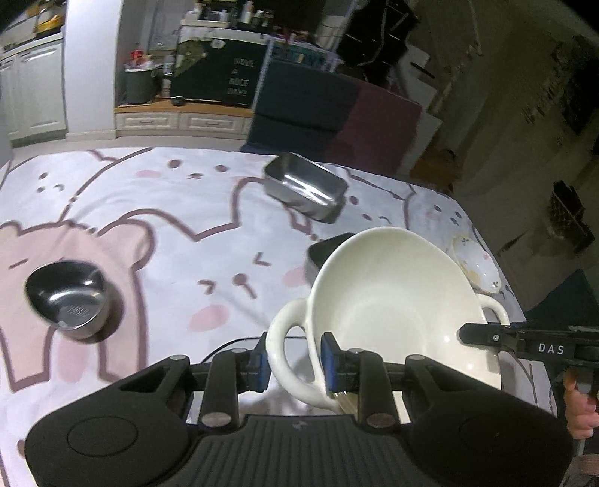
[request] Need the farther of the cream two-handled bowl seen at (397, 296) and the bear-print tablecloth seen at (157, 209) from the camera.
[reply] Looks like the bear-print tablecloth.
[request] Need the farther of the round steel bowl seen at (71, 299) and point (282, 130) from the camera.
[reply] Looks like point (282, 130).
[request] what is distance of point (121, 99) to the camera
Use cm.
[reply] About 144.6 cm from the camera.
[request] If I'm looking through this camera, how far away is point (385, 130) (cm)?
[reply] 185.5 cm from the camera.
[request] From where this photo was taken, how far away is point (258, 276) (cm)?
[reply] The camera is 36.8 cm from point (258, 276).
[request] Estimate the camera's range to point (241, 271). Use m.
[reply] It's 0.363 m away.
